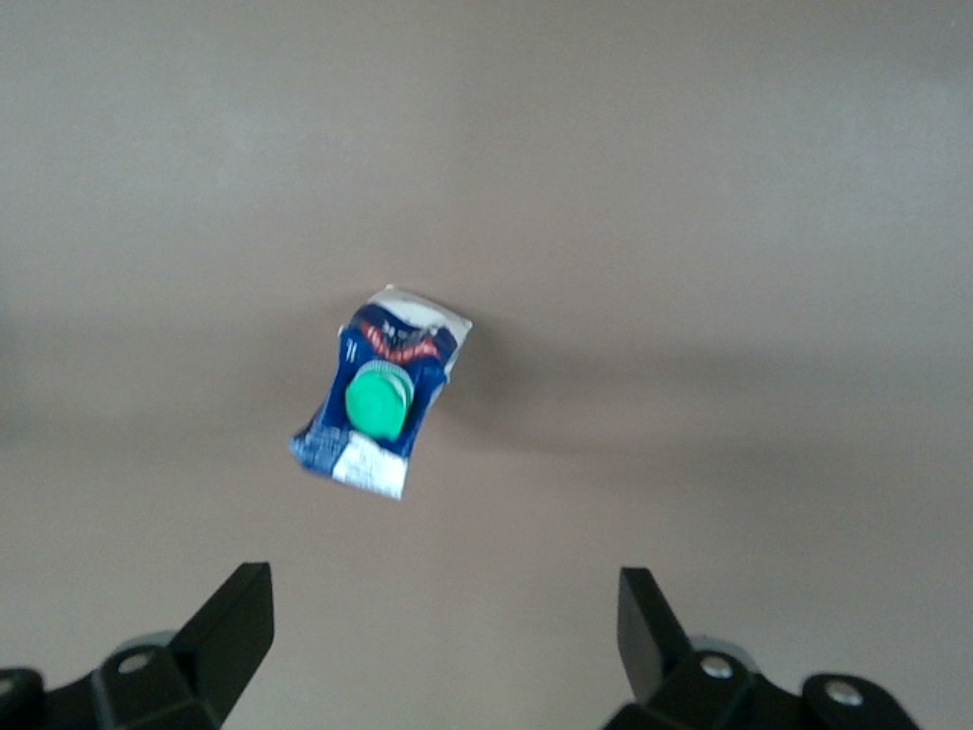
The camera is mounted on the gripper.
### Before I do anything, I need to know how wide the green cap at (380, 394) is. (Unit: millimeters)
33 mm

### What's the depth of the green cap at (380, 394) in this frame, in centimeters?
30 cm

